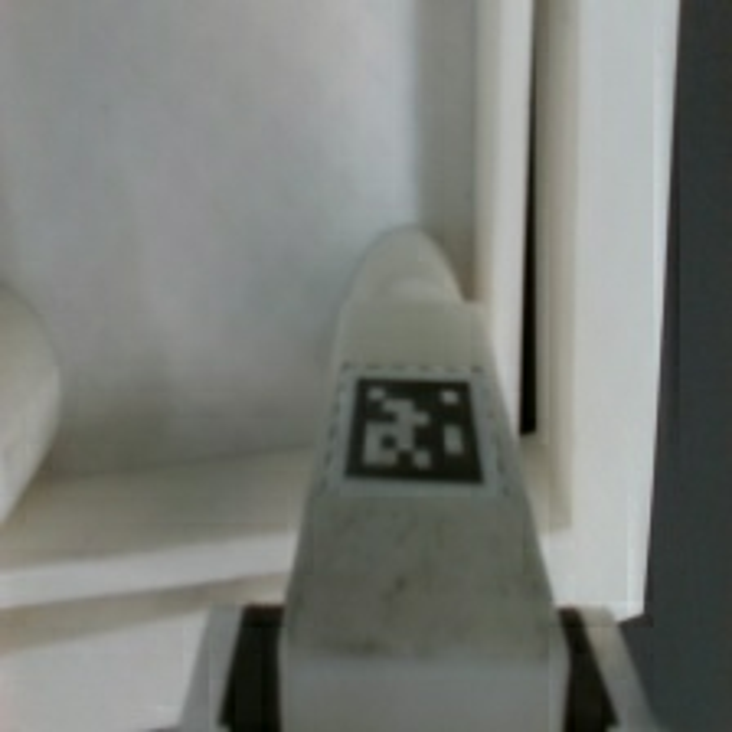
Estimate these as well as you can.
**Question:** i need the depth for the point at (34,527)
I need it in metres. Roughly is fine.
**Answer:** 0.14 m or so.

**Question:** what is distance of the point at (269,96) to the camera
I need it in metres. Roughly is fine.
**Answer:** The depth is 0.13 m.

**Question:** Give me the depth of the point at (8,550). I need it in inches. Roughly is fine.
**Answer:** I'd say 5 in.

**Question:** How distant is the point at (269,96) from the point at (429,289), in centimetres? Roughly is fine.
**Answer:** About 5 cm, straight-line.

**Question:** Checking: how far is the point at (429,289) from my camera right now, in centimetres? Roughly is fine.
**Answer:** About 11 cm.

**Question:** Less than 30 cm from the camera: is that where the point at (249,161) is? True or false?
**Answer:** true

